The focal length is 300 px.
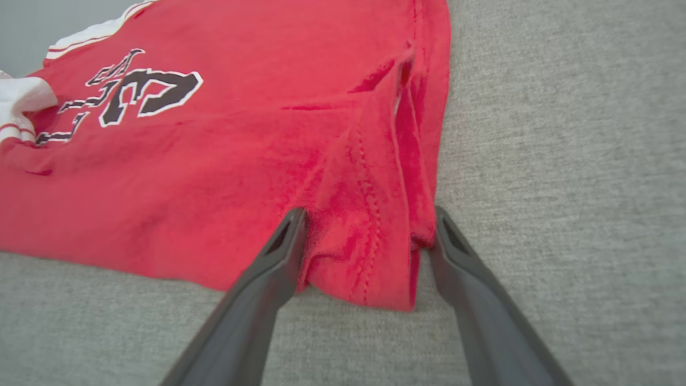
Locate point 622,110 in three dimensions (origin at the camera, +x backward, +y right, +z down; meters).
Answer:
(-0.095, 0.096, -0.028)

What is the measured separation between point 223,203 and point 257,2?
0.163 metres

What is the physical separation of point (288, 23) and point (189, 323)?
0.166m

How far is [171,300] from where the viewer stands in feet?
0.388

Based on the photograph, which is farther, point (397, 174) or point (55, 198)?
point (55, 198)

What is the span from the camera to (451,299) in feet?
0.262

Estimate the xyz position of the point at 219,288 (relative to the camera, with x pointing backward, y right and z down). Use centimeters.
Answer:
(-11.2, -4.6, 3.6)

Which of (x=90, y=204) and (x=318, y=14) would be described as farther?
(x=318, y=14)

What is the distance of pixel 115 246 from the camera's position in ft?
0.434

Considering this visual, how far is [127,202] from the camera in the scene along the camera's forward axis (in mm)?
138

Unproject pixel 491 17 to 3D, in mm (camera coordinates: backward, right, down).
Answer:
(-135, 70, -83)

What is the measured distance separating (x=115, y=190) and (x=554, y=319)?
0.187 meters

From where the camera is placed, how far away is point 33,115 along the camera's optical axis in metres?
0.236

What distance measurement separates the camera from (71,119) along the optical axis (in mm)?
214

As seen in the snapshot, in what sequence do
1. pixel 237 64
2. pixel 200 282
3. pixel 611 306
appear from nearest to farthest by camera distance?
pixel 611 306 < pixel 200 282 < pixel 237 64

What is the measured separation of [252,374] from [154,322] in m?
0.075

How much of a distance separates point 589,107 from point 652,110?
0.019m

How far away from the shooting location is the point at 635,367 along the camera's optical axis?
6.7 centimetres

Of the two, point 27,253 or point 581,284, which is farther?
point 27,253

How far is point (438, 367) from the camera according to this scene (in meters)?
0.081

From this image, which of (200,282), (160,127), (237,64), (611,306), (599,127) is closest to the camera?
(611,306)

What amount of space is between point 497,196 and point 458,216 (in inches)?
0.57

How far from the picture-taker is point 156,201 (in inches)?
5.08
